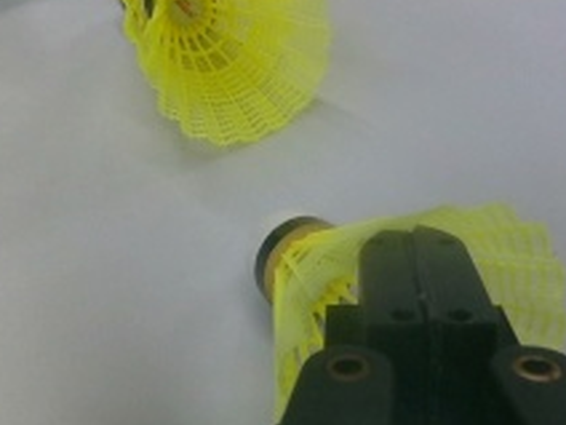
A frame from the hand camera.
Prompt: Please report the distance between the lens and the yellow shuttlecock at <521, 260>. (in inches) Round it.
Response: Its depth is about 6 in.

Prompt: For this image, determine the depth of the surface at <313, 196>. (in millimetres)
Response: Approximately 191 mm.

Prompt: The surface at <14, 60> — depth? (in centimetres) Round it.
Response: About 26 cm from the camera.

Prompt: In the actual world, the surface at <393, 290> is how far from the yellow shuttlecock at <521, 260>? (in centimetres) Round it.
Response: ~8 cm

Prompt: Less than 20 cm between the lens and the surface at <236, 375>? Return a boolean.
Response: true

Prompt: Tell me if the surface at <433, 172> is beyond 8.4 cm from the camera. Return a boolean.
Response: true

